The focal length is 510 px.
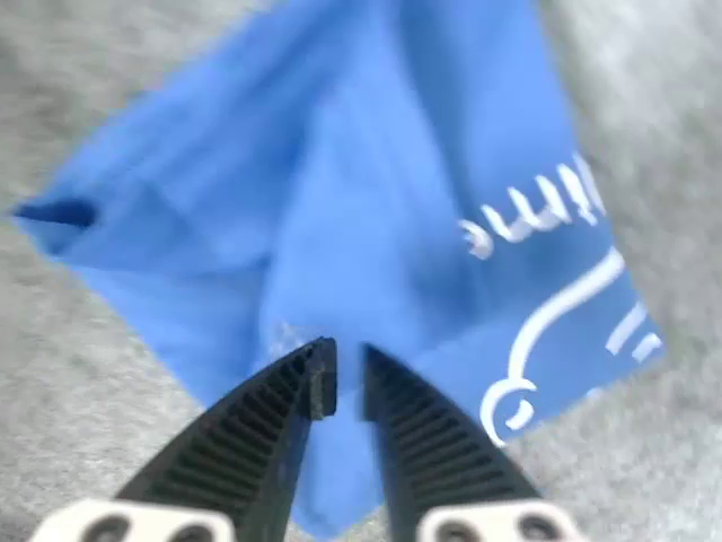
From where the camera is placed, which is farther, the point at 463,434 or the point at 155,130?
the point at 155,130

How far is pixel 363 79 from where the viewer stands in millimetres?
154

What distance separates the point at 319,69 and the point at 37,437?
20.5 centimetres

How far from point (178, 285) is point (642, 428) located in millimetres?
200

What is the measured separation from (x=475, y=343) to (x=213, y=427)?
4.36 inches

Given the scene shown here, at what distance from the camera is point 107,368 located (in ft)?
0.698

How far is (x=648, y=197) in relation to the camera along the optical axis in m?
0.175

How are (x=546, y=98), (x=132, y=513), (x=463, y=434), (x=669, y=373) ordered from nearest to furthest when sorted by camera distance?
(x=132, y=513) → (x=463, y=434) → (x=546, y=98) → (x=669, y=373)

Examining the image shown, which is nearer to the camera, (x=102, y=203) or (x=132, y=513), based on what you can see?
(x=132, y=513)

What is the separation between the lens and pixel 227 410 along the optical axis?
101 millimetres

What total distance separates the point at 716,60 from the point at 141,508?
0.624 feet

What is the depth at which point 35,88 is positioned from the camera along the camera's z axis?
16.3 centimetres

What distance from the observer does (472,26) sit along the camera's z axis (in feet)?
0.488

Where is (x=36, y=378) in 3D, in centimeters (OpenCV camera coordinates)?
(-13.4, 4.7, 21.6)

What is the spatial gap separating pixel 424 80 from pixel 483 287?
7.1 centimetres

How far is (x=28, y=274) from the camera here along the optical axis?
0.191 meters

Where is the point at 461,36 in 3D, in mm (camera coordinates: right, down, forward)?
(31, -67, 150)

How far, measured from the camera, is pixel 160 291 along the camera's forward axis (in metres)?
0.177

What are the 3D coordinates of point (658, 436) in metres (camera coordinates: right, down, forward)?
(0.131, 0.074, 0.223)

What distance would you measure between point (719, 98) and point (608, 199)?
4.4cm

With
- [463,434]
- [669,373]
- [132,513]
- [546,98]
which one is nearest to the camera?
[132,513]

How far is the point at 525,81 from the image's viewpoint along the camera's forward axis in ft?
0.506

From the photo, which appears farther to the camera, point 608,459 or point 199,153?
point 608,459
